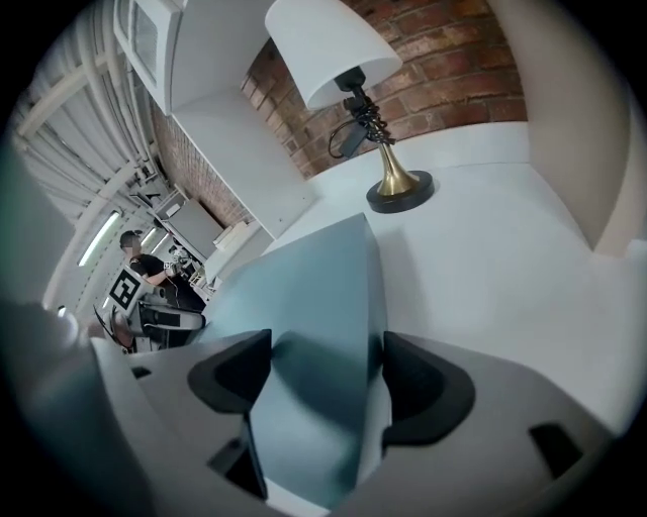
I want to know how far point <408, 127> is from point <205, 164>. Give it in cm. 144.6 cm
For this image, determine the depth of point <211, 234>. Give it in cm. 189.7 cm
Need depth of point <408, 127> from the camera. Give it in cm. 28.7 cm
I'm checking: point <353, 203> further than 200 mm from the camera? yes
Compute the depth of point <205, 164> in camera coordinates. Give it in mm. 948 mm
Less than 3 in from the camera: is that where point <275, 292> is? no
